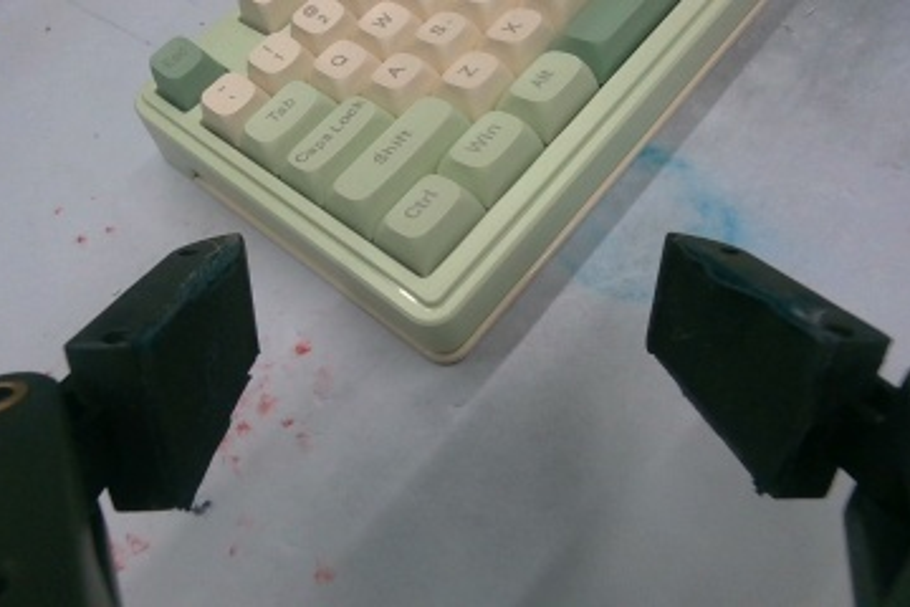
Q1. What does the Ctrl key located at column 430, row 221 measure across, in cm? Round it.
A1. 2 centimeters

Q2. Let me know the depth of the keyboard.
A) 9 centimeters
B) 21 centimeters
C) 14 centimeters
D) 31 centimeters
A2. C

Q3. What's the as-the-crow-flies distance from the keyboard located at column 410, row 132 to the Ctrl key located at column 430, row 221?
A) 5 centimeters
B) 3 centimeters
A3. B

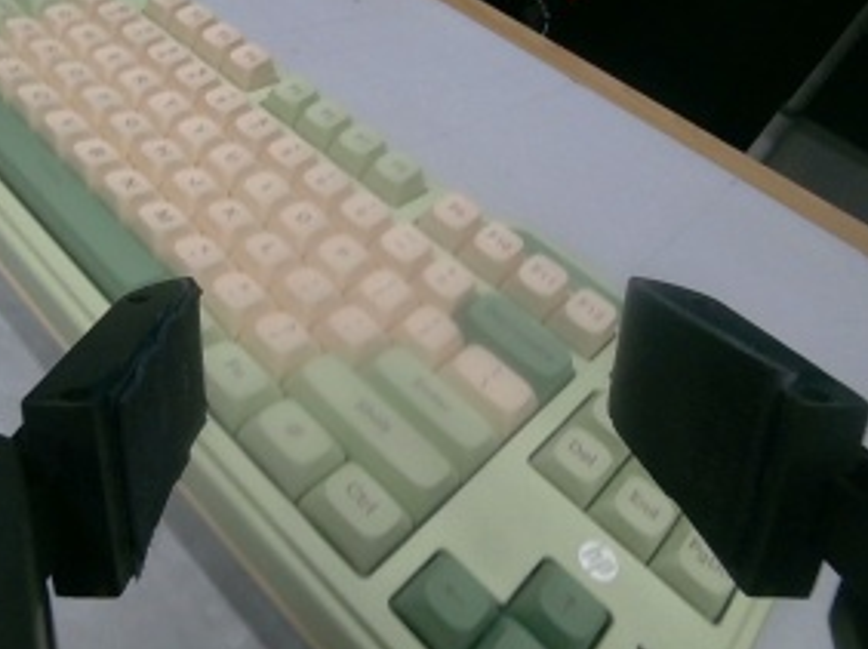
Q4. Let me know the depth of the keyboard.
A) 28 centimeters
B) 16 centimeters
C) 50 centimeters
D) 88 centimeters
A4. B

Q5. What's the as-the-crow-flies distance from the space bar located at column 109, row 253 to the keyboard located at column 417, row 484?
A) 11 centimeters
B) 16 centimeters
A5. A

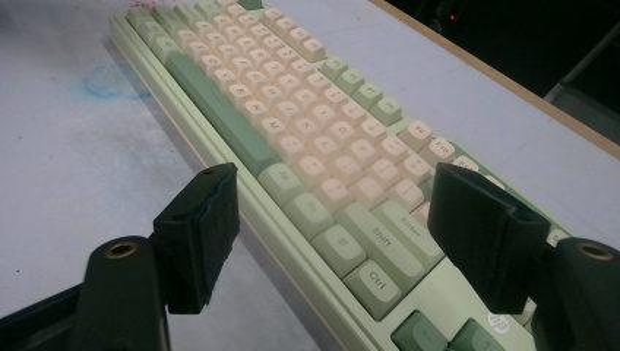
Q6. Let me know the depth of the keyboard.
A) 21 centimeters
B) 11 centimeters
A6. A

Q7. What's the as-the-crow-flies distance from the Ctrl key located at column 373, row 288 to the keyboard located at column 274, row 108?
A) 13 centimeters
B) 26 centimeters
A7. A

